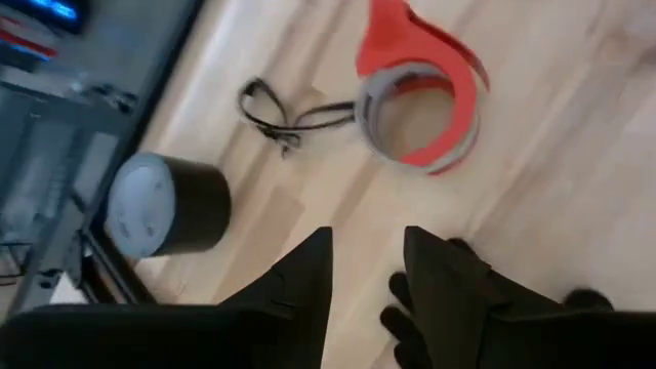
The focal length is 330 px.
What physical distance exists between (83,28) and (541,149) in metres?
2.86

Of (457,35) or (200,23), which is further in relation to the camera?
(200,23)

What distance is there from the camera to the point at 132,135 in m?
0.45

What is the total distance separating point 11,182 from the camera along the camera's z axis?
1.03 m

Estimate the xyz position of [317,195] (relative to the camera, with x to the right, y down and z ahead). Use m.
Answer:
(-0.013, 0.007, 0.321)

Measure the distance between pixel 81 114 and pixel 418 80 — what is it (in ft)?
4.02

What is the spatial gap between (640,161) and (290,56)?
0.31 meters

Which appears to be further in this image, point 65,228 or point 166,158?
point 65,228

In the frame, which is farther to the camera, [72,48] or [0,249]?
[72,48]

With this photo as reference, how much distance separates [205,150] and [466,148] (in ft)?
0.96

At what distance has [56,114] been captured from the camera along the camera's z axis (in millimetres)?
1025

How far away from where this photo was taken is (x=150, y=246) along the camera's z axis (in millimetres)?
315

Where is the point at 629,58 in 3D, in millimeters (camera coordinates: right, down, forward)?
(201, -87, 221)

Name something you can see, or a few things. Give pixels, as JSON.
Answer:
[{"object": "red-edged tape ring", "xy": [420, 113]}]

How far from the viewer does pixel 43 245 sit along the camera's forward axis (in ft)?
4.23

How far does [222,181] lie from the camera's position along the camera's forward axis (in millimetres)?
369

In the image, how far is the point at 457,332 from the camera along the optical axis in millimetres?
68

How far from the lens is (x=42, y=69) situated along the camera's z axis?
2416 millimetres
